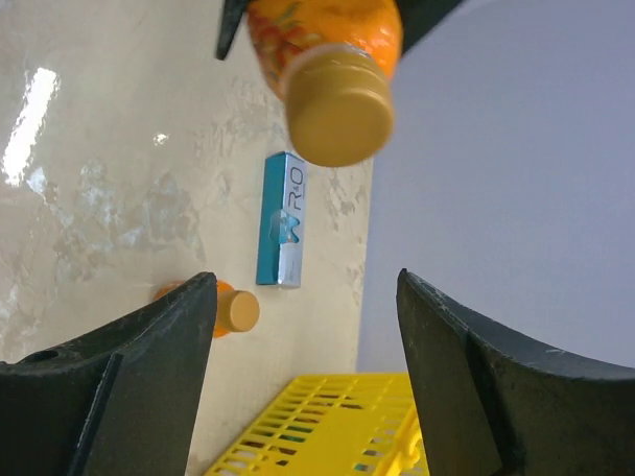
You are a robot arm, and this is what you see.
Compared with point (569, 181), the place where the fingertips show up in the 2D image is lower.
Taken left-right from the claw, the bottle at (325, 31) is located 7 millimetres right.
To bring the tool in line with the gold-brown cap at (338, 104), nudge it right.
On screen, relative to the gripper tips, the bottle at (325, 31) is higher.
